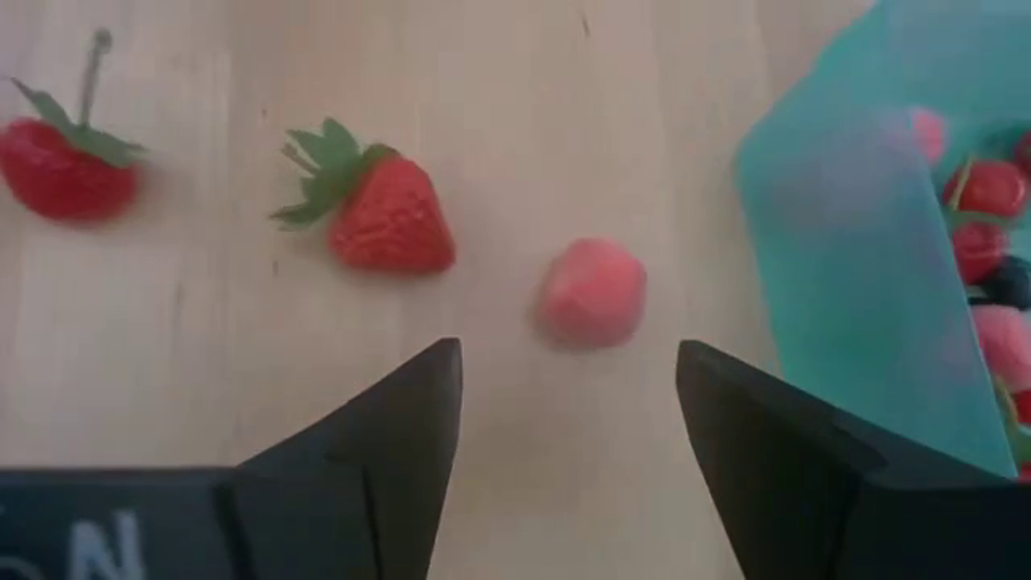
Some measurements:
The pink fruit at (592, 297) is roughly 2.9 centimetres across.
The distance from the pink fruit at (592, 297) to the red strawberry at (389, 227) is 5.7 centimetres.
